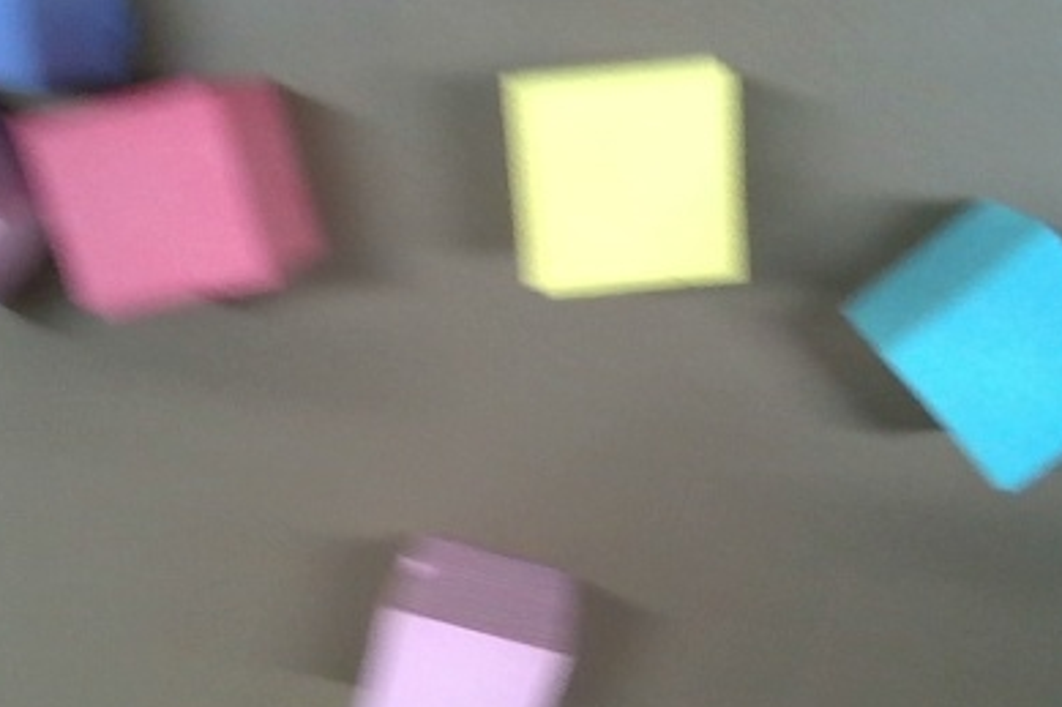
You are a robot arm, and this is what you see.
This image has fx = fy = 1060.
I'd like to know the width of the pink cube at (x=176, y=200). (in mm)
81
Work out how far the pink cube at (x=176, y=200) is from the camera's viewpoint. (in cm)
31.5
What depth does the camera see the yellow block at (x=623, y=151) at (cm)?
29.7
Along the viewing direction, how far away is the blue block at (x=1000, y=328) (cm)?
30.5
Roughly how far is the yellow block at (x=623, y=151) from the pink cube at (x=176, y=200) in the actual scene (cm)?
13.4
